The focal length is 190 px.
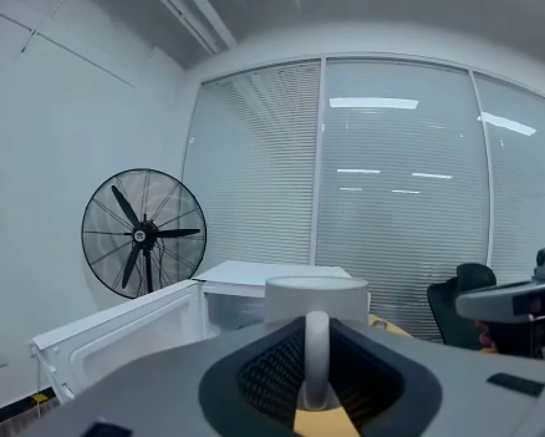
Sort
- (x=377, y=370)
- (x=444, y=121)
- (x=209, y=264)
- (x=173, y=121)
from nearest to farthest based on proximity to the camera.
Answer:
(x=377, y=370) → (x=444, y=121) → (x=209, y=264) → (x=173, y=121)

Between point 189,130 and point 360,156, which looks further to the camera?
point 189,130

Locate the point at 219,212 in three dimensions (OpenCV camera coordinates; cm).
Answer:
(-36.9, -4.4, 132.6)

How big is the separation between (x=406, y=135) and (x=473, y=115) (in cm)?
55.4

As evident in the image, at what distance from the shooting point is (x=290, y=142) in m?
1.168

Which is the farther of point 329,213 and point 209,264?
point 209,264

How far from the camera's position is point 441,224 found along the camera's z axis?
2.583ft

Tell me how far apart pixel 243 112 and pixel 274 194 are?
0.692 meters

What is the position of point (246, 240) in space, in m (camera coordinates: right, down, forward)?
(-0.168, 0.145, 1.232)

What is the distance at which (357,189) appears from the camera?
0.987 m

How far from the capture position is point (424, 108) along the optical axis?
846 millimetres

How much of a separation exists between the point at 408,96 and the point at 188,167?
1659mm

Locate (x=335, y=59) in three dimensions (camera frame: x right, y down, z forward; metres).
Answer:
(0.393, -1.164, 1.084)

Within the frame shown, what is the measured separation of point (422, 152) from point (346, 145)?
1.514 ft

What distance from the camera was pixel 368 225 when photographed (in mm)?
950

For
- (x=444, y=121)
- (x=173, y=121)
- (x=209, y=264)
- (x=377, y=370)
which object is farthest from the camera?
(x=173, y=121)

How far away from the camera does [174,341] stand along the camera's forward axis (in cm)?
36.4

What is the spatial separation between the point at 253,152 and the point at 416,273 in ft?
4.170

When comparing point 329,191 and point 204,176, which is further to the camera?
point 204,176

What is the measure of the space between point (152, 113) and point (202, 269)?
129.2 centimetres

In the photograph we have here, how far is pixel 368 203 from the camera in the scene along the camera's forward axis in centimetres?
95.8

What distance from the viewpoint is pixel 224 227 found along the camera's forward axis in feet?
4.276

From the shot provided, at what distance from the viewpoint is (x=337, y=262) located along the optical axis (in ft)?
3.290
